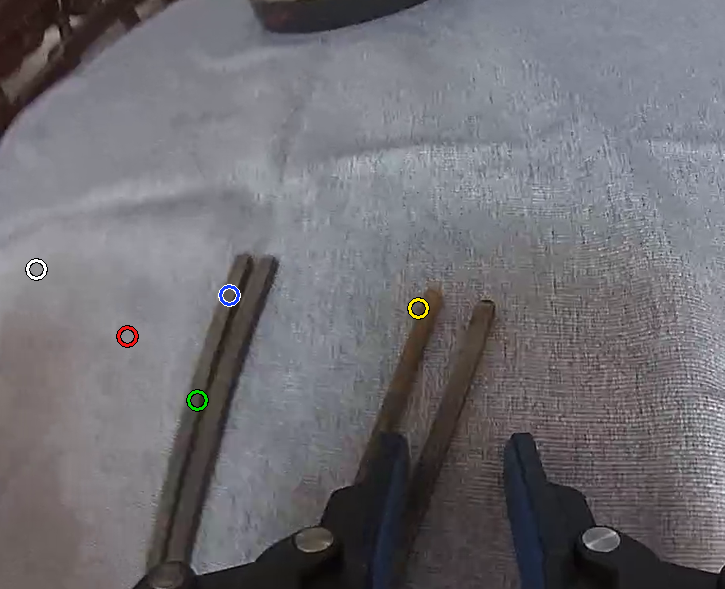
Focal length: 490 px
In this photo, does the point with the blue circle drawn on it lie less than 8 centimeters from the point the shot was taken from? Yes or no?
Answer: No
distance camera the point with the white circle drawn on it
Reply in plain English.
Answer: 23.7 centimeters, roughly.
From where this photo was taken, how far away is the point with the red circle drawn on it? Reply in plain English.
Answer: Around 18.4 centimeters.
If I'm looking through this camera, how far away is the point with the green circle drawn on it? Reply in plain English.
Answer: I'd estimate 15.6 centimeters.
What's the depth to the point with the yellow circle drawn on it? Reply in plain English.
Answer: It's roughly 15.1 centimeters from the lens.
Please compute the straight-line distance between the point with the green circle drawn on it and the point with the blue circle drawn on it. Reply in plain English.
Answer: approx 4.0 centimeters
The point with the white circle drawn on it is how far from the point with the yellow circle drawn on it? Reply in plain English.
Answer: Roughly 22.7 centimeters.
